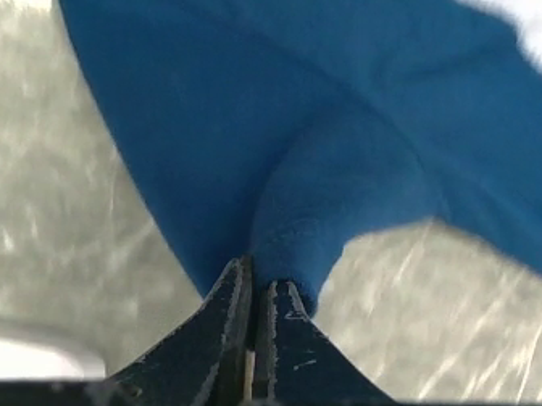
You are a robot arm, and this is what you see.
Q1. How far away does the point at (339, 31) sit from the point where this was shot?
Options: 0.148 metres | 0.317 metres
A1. 0.317 metres

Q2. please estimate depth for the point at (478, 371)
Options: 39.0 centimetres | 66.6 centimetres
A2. 39.0 centimetres

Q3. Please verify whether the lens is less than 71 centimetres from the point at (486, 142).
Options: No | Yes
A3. Yes

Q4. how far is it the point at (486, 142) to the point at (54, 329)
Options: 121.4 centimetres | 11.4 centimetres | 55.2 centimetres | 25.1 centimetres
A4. 25.1 centimetres

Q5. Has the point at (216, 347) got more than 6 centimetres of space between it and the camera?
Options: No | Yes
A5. Yes

